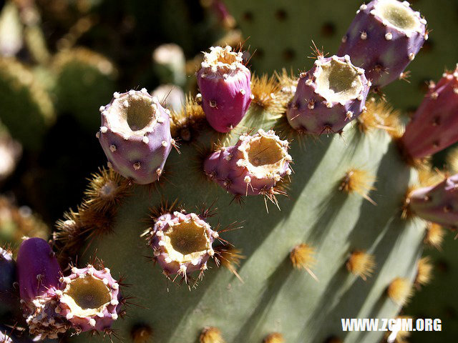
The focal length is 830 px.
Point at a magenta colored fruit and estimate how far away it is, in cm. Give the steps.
Pixel: (136, 136)
Endpoints: (128, 91), (144, 184)
Span in the image = sqrt((144 - 128)^2 + (184 - 91)^2) = 94 px
Real span: about 3.9 cm
Depth = focal length * real span / span in the image = 830 * 3.9 / 94 = 34.4 cm
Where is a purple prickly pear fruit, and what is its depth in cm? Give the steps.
Pixel: (40, 288)
Endpoints: (32, 238), (47, 336)
Span in the image = sqrt((47 - 32)^2 + (336 - 238)^2) = 99 px
Real span: about 4.4 cm
Depth = focal length * real span / span in the image = 830 * 4.4 / 99 = 36.9 cm
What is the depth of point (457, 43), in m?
0.541
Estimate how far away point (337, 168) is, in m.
0.417
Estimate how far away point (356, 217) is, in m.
0.427
